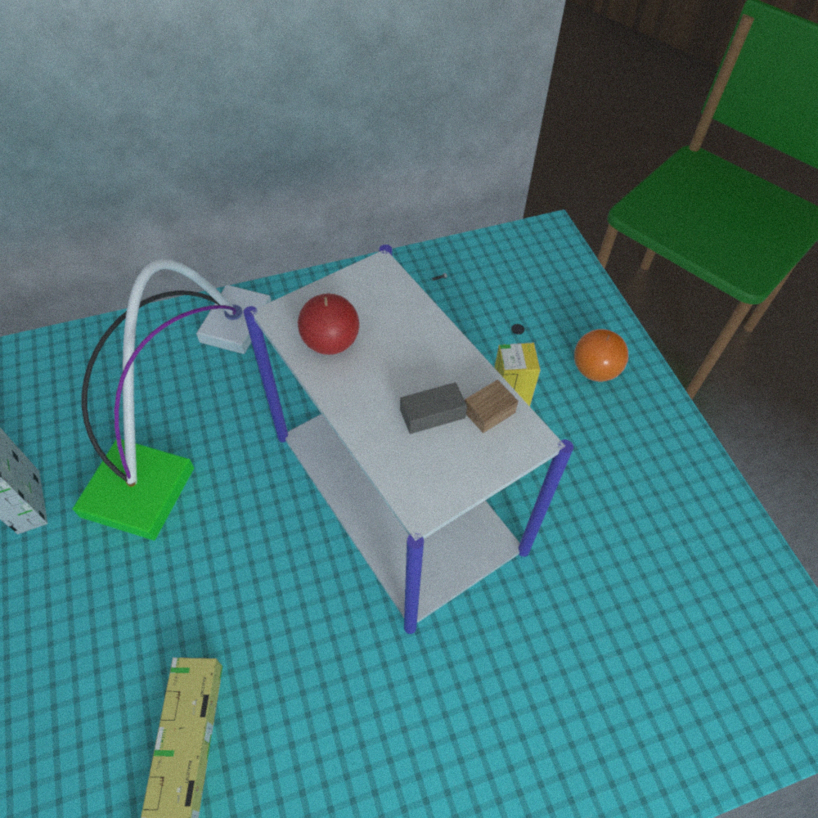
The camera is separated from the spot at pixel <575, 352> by 1041 millimetres.
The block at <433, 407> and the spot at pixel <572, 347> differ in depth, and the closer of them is the block at <433, 407>.
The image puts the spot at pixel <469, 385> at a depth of 721 millimetres.
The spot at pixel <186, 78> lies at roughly 1019 millimetres from the camera.
